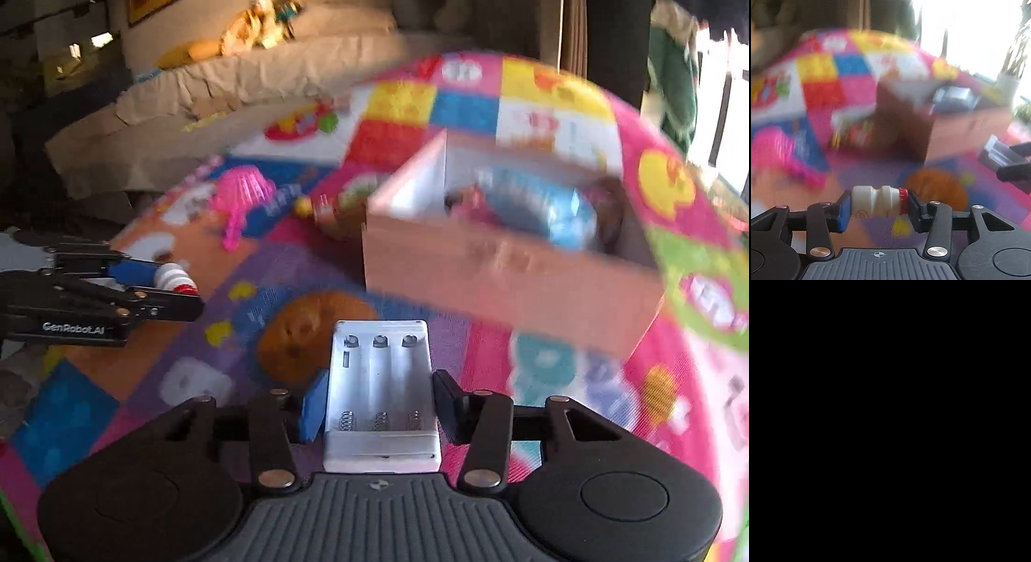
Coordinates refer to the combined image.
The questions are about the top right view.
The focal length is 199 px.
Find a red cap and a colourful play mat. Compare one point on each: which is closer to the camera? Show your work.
Red cap: at (903, 201), depth ≈ 12.7 cm
Colourful play mat: at (793, 193), depth ≈ 22.2 cm
Comparison: 12.7 < 22.2
Answer: red cap
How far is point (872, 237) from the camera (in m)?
0.183
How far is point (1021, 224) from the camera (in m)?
0.186
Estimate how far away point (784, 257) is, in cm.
5.5
